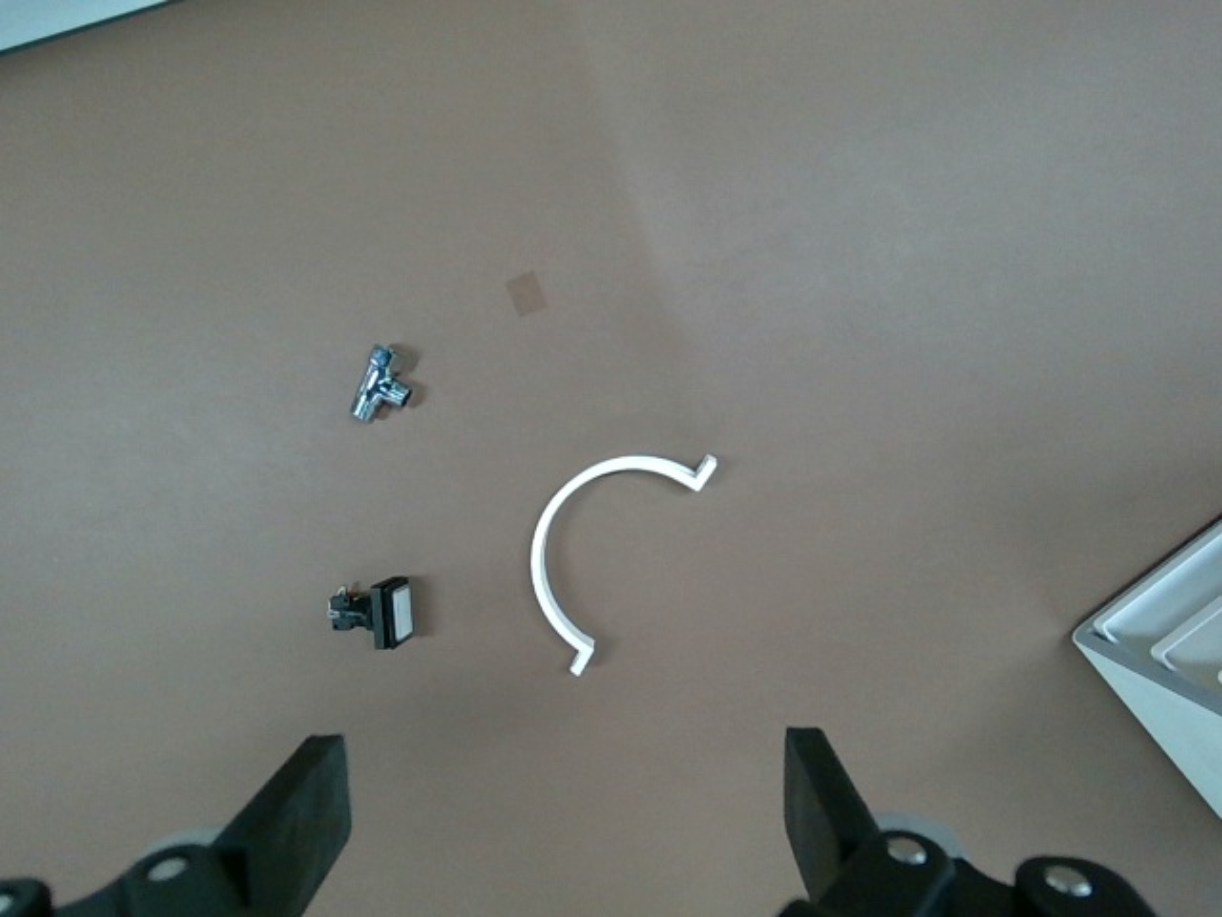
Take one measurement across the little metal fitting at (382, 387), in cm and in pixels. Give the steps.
Physical size ≈ 3.7 cm
Opposite edges: (362, 380), (409, 396)
Size in pixels = √((409 - 362)² + (396 - 380)²) = 50 px
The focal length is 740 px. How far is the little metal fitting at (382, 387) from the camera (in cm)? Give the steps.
Distance = focal length · physical size / size in pixels = 740 · 3.7 / 50 = 54.8 cm
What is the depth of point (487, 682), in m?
0.59
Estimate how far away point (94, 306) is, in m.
0.58
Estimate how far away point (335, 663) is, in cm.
59.7
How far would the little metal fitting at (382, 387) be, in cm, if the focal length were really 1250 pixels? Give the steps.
Distance = focal length · physical size / size in pixels = 1250 · 3.7 / 50 = 92.5 cm
